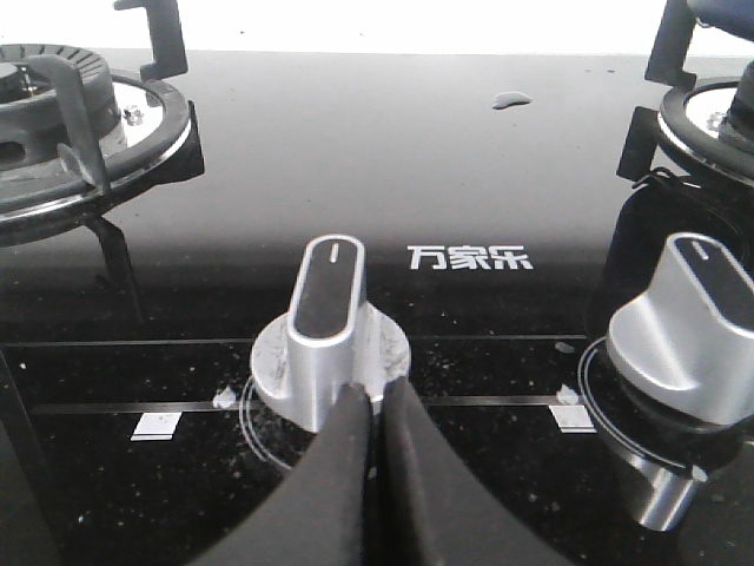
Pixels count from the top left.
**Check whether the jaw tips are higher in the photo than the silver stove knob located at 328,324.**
no

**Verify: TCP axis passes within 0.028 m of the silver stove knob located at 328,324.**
yes

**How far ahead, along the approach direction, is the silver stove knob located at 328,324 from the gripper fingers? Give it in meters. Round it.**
0.02 m

